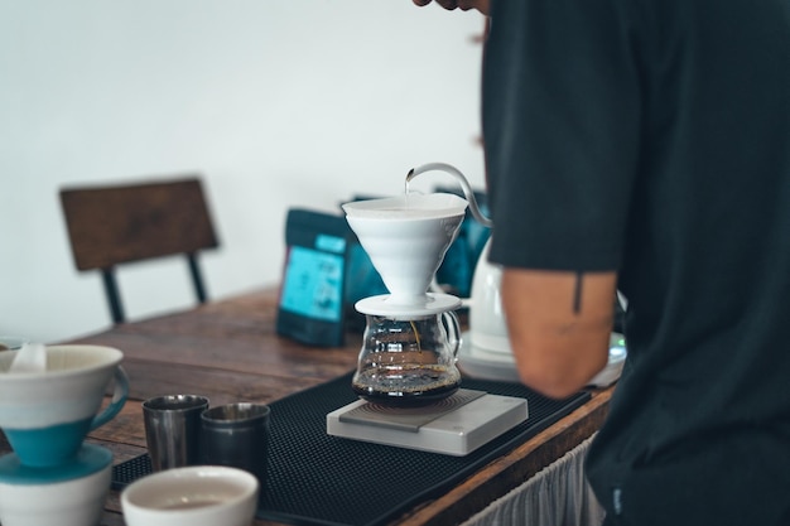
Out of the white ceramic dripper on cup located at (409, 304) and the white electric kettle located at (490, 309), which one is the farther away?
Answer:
The white electric kettle
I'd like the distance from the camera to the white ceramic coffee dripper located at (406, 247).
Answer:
1.36 m
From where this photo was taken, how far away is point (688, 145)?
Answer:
1.17 m
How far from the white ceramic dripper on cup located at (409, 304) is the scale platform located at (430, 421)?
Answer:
0.11 m
